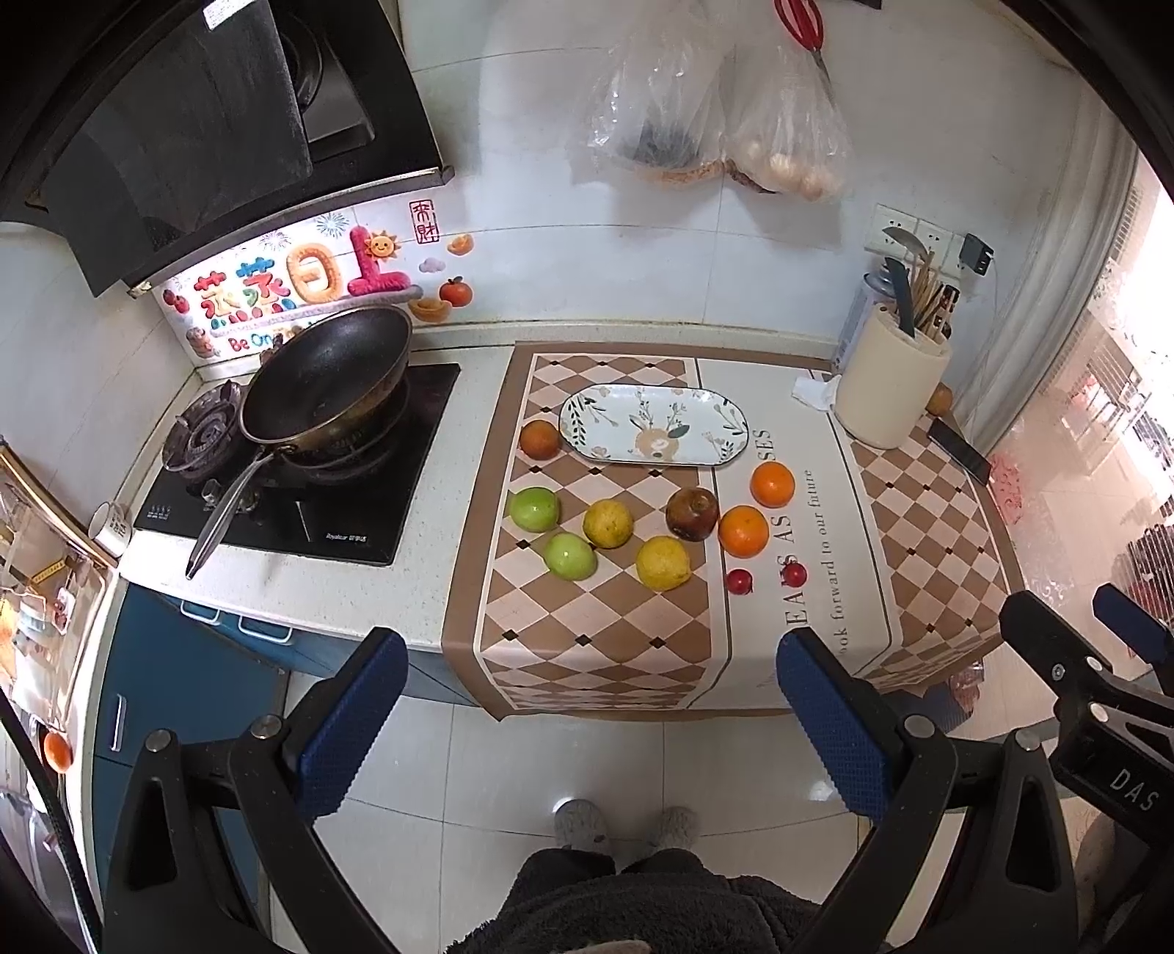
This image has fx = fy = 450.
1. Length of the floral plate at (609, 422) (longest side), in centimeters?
27.8 cm.
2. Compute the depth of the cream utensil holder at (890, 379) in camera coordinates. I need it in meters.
0.544 m.
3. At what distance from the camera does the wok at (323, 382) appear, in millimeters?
661 mm.
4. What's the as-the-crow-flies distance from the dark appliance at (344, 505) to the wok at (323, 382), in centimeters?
24.0 cm.
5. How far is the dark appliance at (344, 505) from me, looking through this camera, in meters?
0.595 m.
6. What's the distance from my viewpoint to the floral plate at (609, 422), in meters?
0.668 m.
